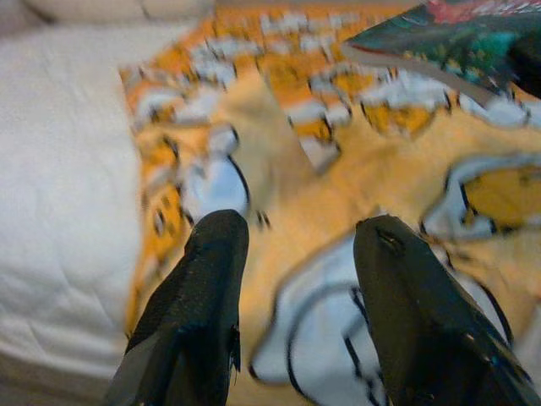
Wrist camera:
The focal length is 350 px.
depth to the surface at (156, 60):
896 millimeters
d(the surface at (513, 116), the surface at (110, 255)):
629 millimeters
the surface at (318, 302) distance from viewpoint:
329 millimeters
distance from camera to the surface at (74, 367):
438 millimeters
